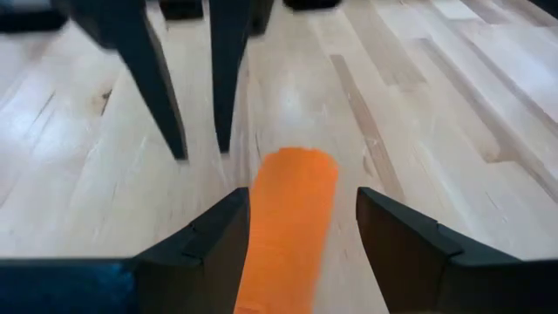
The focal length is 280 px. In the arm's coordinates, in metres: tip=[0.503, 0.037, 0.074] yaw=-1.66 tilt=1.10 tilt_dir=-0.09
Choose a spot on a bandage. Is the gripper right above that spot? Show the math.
Bandage: pixel (289, 217)
Spot straight below the gripper: (299, 255)
Gap right in the image ≈ -0.004 m
Gap up in the image ≈ 0.020 m
Image right, in the arm's axes = (cos(yaw), sin(yaw)) = (cos(-1.66), sin(-1.66)) = (-0.089, -0.996)
Image up, in the arm's axes = (-sin(yaw), cos(yaw)) = (0.996, -0.089)
Move = gap right * image right + gap up * image up = -0.004 * (-0.089, -0.996) + 0.020 * (0.996, -0.089) = (0.020, 0.002) m
Goal = tip + move = (0.503, 0.037) + (0.020, 0.002) = (0.523, 0.039) m
Distance to move = sqrt(0.020^2 + 0.002^2) = 0.02010 m
Lined up (within 0.02 m)? 0.02010 >= 0.02, so no
